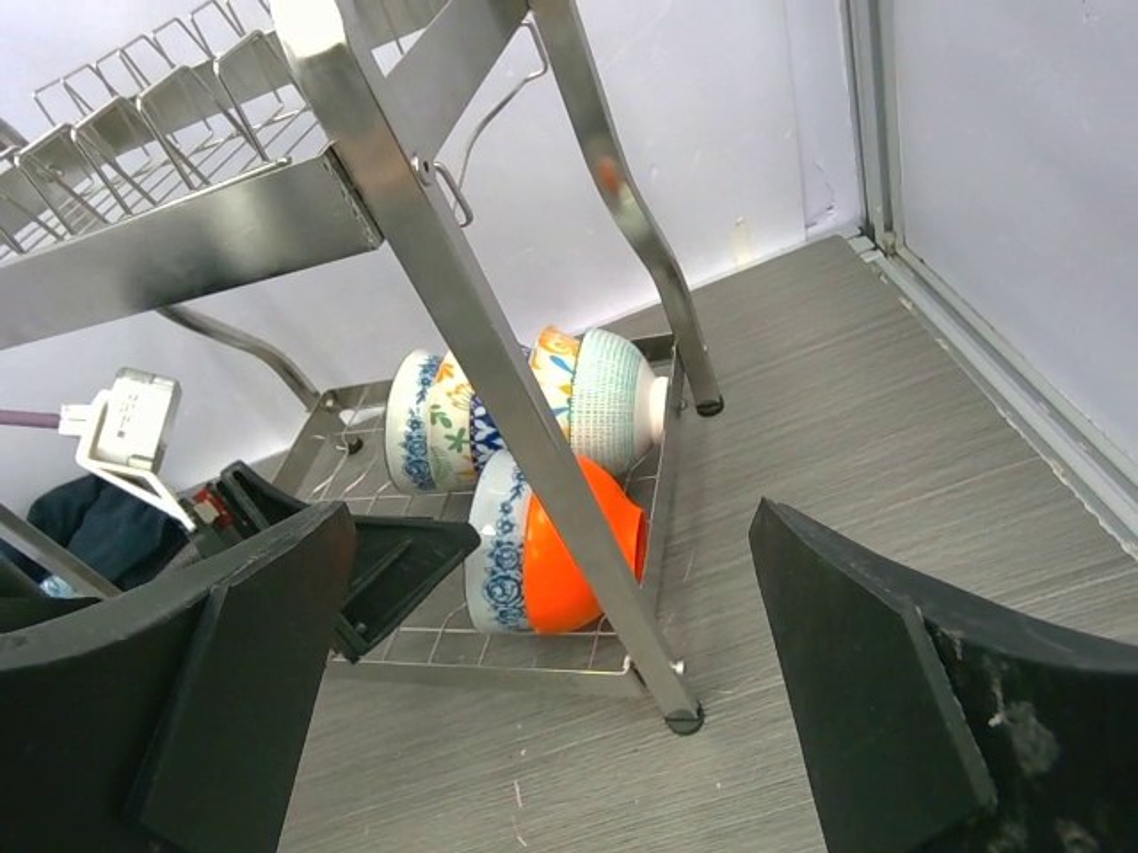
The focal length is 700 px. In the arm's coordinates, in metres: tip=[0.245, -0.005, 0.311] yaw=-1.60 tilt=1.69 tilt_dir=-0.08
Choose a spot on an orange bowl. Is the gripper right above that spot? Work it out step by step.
Orange bowl: pixel (562, 605)
Going straight down, the gripper lands: below the picture
Gap right in the picture ≈ -0.079 m
Gap up in the picture ≈ 0.123 m
Picture right, in the arm's axes = (cos(yaw), sin(yaw)) = (cos(-1.60), sin(-1.60)) = (-0.029, -1.000)
Picture up, in the arm's axes = (-sin(yaw), cos(yaw)) = (1.000, -0.029)
Move = gap right * picture right + gap up * picture up = -0.079 * (-0.029, -1.000) + 0.123 * (1.000, -0.029) = (0.125, 0.075) m
Goal = tip + move = (0.245, -0.005) + (0.125, 0.075) = (0.370, 0.070) m
Distance to move = sqrt(0.125^2 + 0.075^2) = 0.146 m
Lined up (within 0.02 m)? 0.146 >= 0.02, so no
